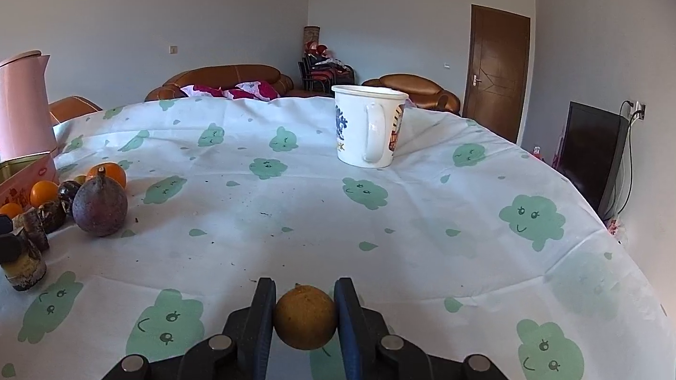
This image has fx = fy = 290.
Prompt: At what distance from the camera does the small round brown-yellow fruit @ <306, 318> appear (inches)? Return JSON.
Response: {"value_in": 3.9}

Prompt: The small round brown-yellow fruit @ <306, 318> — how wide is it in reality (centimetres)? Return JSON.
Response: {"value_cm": 2.4}

